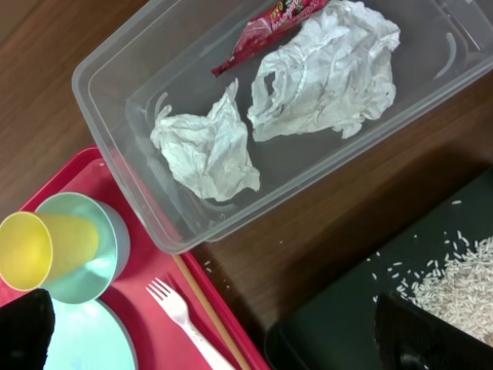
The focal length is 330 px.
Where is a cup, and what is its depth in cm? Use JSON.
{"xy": [29, 256], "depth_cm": 34.9}
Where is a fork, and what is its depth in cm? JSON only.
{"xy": [168, 298], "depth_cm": 35.9}
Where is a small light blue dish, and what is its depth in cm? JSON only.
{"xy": [79, 287], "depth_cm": 37.4}
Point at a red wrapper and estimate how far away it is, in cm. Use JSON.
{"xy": [269, 26], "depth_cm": 31.8}
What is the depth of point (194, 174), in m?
0.338
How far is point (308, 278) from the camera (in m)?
0.324
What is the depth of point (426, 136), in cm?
29.5
